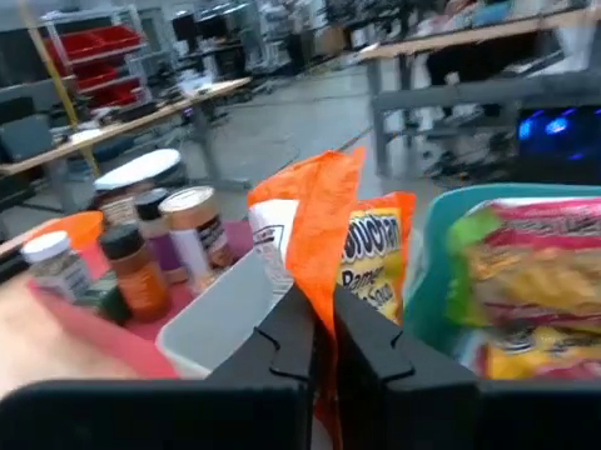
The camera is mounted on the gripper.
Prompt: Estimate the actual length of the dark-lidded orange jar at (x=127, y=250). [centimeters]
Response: 11.1 centimeters

